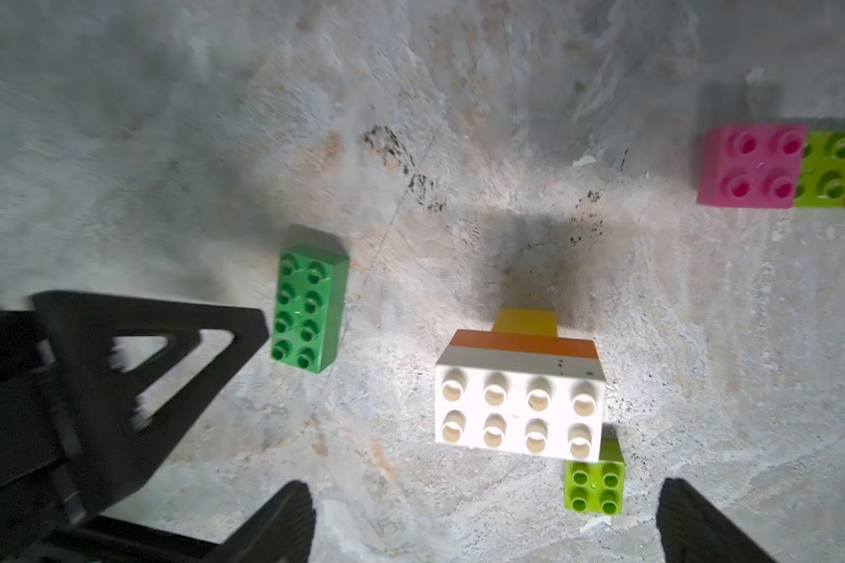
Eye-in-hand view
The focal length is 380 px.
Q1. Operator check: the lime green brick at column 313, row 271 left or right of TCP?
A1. left

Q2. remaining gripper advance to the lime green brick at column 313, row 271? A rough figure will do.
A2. 5 inches

